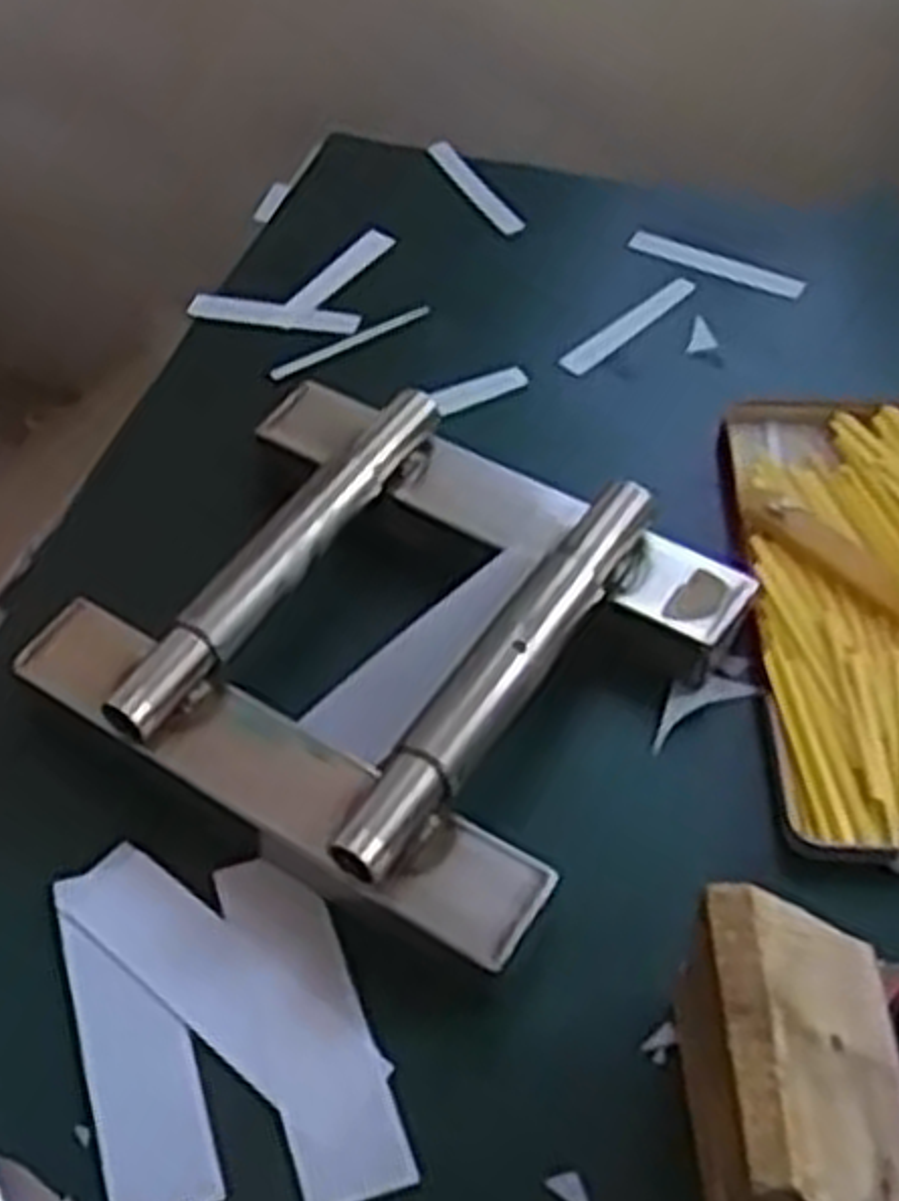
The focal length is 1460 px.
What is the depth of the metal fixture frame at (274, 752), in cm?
51.9
